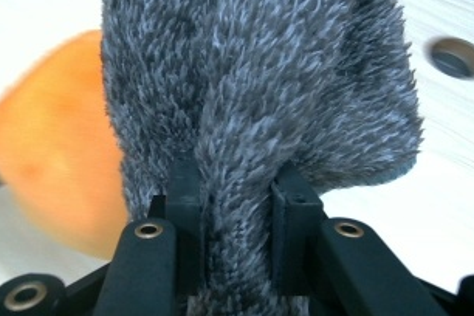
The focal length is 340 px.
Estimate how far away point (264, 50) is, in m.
0.076
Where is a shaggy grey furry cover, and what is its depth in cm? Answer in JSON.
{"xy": [259, 68], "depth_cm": 7.7}
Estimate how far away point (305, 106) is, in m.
0.079
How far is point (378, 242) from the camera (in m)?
0.066
